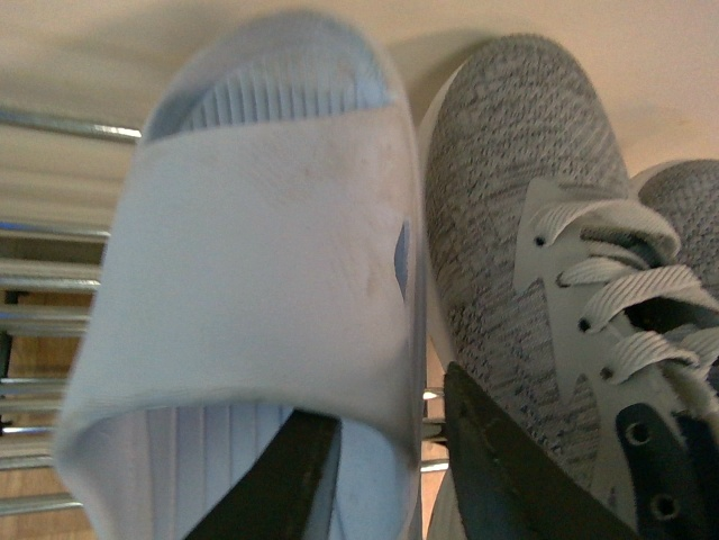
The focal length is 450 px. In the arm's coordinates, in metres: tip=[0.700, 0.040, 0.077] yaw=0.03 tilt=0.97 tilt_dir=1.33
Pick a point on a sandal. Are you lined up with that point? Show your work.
Sandal: pixel (270, 248)
Going straight down, the gripper lands at: (394, 375)
Error right in the picture ≈ -0.032 m
Error up in the picture ≈ 0.021 m
Picture right, in the arm's axes = (cos(yaw), sin(yaw)) = (cos(0.03), sin(0.03)) = (1.000, 0.030)
Picture up, in the arm's axes = (-sin(yaw), cos(yaw)) = (-0.030, 1.000)
Move = error right × picture right + error up × picture up = -0.032 × (1.000, 0.030) + 0.021 × (-0.030, 1.000) = (-0.033, 0.020) m
Goal = tip + move = (0.700, 0.040) + (-0.033, 0.020) = (0.667, 0.060) m
Distance to move = √((-0.033)² + 0.020²) = 0.039 m
Lined up (within 0.02 m)? 0.039 ≥ 0.02, so no
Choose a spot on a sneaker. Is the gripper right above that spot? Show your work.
Sneaker: pixel (528, 235)
Going straight down, the gripper lands at: (394, 375)
Error right in the picture ≈ 0.045 m
Error up in the picture ≈ 0.045 m
Picture right, in the arm's axes = (cos(yaw), sin(yaw)) = (cos(0.03), sin(0.03)) = (1.000, 0.030)
Picture up, in the arm's axes = (-sin(yaw), cos(yaw)) = (-0.030, 1.000)
Move = error right × picture right + error up × picture up = 0.045 × (1.000, 0.030) + 0.045 × (-0.030, 1.000) = (0.044, 0.046) m
Goal = tip + move = (0.700, 0.040) + (0.044, 0.046) = (0.744, 0.086) m
Distance to move = √(0.044² + 0.046²) = 0.064 m
Lined up (within 0.02 m)? 0.064 ≥ 0.02, so no
